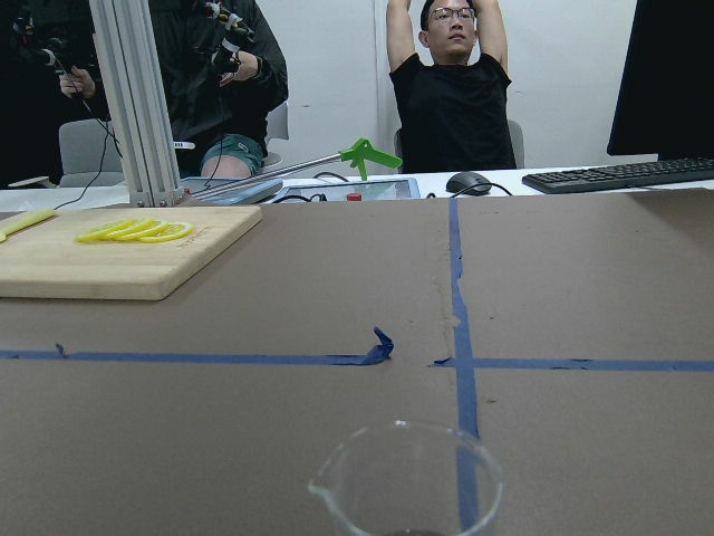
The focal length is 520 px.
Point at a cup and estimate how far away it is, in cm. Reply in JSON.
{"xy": [403, 477], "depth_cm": 22.6}
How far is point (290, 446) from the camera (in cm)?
24.9
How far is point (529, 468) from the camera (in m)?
0.226
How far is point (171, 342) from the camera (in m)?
0.355
